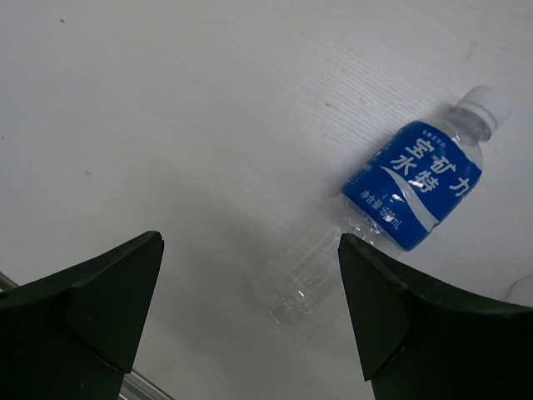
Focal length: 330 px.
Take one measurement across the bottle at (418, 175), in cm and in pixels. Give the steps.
Real span ≈ 24.8 cm
Edge pixels: (275, 319), (501, 93)
Apparent span = √((501 - 275)² + (319 - 93)²) = 320 px
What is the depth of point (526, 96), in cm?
23.8
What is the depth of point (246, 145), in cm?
27.2
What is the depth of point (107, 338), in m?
0.100
